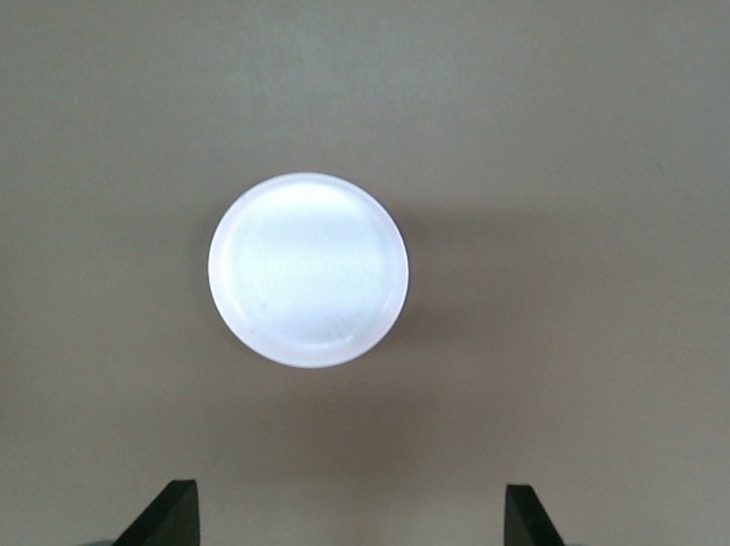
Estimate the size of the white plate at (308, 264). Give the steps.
Physical size ≈ 18.4 cm
Edge pixels: (209, 270), (408, 270)
Size in the image = 408 - 209 = 199 px
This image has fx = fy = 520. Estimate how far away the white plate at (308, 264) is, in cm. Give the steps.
Distance from the camera = focal length * physical size / size in the image = 520 * 18.4 / 199 = 48.1 cm
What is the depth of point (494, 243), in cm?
50.5
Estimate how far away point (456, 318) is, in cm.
52.6
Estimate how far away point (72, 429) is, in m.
0.537
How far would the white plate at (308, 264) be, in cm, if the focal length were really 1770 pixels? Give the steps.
Distance from the camera = focal length * physical size / size in the image = 1770 * 18.4 / 199 = 163.7 cm
